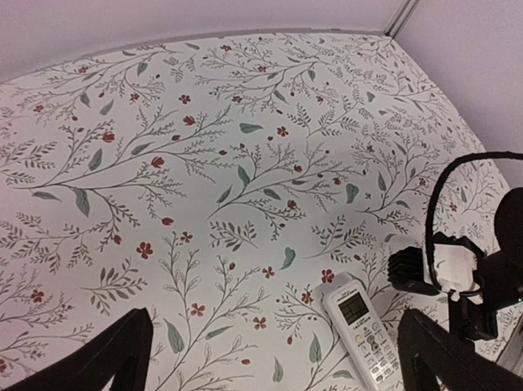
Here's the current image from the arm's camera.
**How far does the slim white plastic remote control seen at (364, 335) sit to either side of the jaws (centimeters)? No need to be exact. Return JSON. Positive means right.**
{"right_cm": 9}

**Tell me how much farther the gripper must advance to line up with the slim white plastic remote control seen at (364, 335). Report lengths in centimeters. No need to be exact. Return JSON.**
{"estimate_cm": 11}

